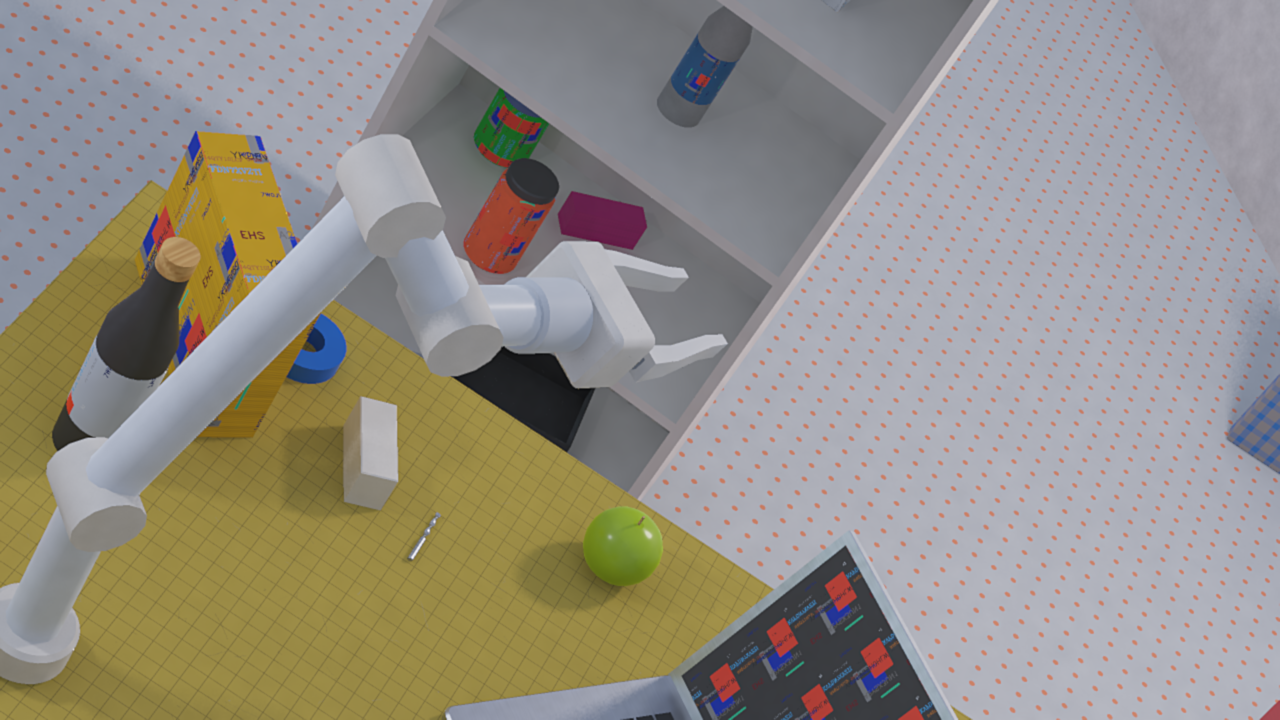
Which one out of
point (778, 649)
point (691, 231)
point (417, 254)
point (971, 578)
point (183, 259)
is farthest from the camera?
point (971, 578)

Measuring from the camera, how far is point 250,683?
84.99 inches

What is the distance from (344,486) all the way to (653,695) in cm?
31.1

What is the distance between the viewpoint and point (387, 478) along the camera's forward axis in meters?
2.307

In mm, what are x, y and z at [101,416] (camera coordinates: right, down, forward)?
(-420, 44, 2182)

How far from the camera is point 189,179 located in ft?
7.564

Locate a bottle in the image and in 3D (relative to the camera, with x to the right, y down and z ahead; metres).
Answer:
(129, 350), at (-0.389, -0.007, 2.133)

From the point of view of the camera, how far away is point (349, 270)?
6.026 feet

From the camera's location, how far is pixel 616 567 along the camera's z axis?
2360mm

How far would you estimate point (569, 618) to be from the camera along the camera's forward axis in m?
2.352

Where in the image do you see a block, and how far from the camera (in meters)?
(370,453), 2.317 meters

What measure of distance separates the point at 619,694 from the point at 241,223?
19.43 inches

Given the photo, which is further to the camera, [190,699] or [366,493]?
[366,493]

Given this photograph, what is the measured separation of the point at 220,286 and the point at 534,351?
1.349ft

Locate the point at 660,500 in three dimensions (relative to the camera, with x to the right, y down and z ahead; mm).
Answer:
(28, 194, 3857)

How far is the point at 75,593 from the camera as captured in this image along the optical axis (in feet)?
6.634

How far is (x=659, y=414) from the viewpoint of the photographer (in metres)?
3.520

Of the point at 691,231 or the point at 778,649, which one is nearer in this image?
the point at 778,649

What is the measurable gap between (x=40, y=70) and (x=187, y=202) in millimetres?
1654
